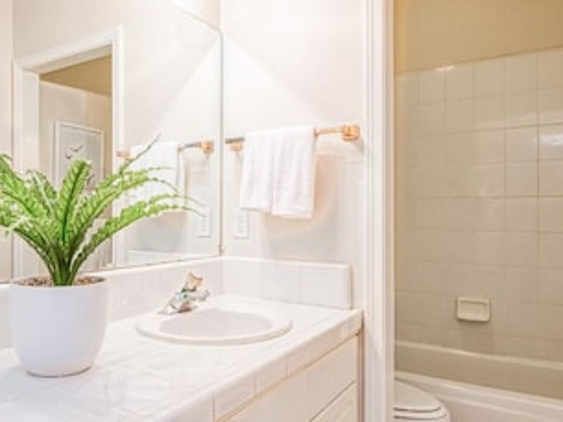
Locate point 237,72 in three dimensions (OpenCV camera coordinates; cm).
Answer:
(-19, -54, 186)

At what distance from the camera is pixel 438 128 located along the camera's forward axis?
301 cm

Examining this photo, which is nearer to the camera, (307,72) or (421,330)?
(307,72)

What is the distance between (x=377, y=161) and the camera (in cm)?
160

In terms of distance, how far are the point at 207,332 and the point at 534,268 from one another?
2.01 meters

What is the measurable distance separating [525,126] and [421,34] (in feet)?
2.50

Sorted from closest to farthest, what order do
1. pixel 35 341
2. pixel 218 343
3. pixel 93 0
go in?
1. pixel 35 341
2. pixel 218 343
3. pixel 93 0

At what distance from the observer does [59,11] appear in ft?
4.05

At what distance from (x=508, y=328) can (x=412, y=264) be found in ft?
1.85

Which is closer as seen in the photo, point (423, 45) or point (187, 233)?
point (187, 233)

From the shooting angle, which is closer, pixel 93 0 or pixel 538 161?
pixel 93 0

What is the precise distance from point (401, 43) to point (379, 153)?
174cm

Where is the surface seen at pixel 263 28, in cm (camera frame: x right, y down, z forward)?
(-9, -68, 181)

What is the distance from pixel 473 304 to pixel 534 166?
2.62 ft

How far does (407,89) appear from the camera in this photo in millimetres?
3084

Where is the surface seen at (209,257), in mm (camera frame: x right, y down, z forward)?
(-291, 177, 1814)

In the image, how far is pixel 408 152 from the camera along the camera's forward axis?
307 cm

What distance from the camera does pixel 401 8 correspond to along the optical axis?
2994 mm

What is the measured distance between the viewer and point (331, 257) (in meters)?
1.68

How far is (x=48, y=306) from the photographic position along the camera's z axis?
0.81 m

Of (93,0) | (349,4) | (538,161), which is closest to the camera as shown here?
(93,0)

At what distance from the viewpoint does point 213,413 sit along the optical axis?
83 cm

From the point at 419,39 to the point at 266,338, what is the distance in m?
2.39
